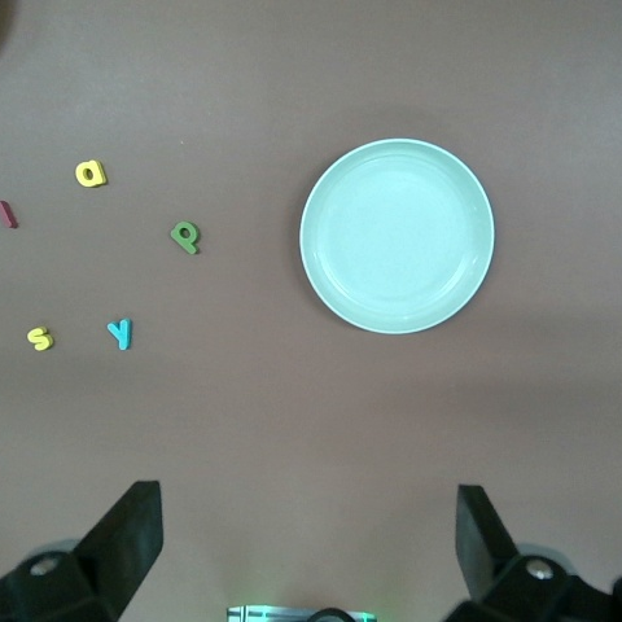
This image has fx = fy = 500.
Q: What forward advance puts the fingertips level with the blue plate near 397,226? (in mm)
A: approximately 379 mm
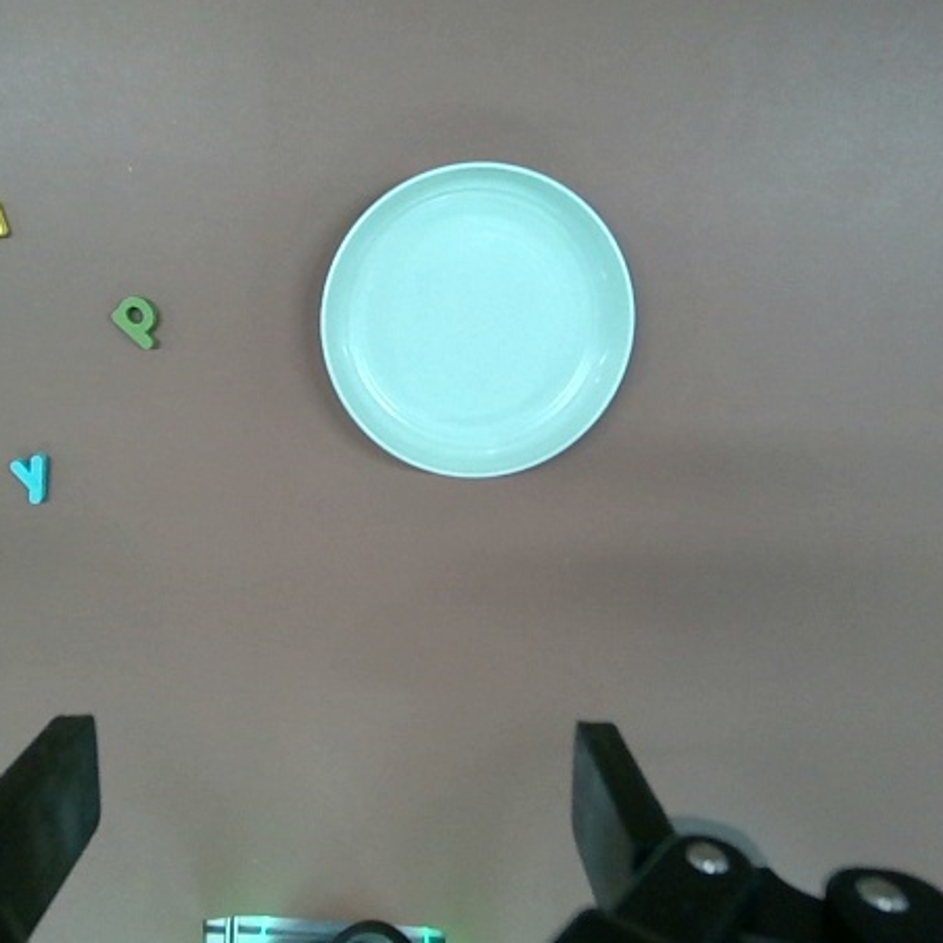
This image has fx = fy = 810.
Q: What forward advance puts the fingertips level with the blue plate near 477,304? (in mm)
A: approximately 378 mm
